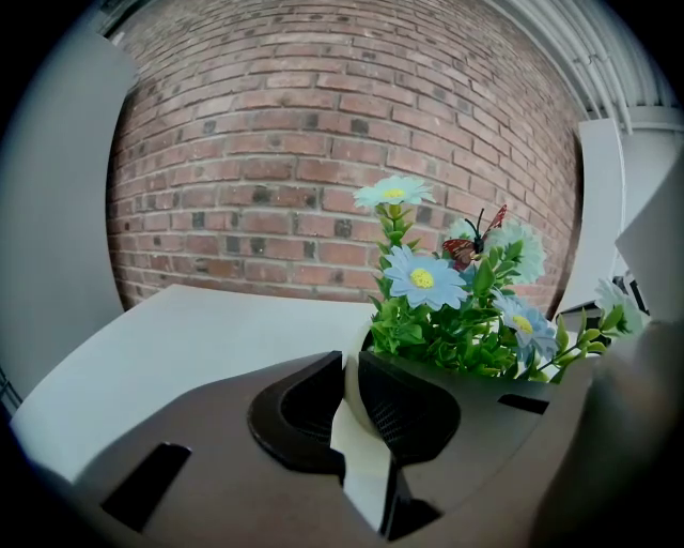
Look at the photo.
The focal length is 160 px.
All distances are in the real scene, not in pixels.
Distance (the spot at pixel x=408, y=153, the spot at pixel x=301, y=169)	24.4 cm
the spot at pixel x=473, y=186 distance from viewpoint	34.2 cm
point-to-point distance the spot at pixel x=473, y=186–the spot at pixel x=223, y=178	63.0 cm
the spot at pixel x=301, y=169 z-depth	30.2 cm
Euclidean distance the spot at pixel x=285, y=137 to the spot at pixel x=306, y=275	31.6 cm
